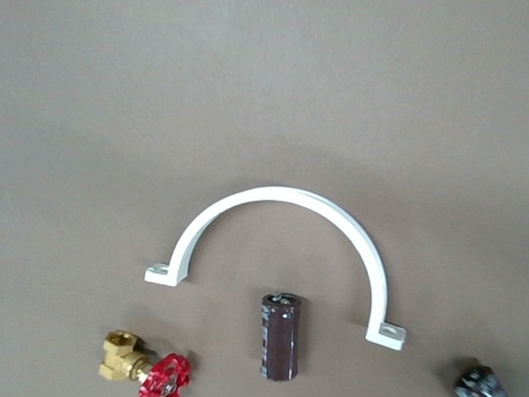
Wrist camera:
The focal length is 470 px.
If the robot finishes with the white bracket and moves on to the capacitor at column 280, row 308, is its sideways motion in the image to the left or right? Left
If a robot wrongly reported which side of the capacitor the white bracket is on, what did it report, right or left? Left
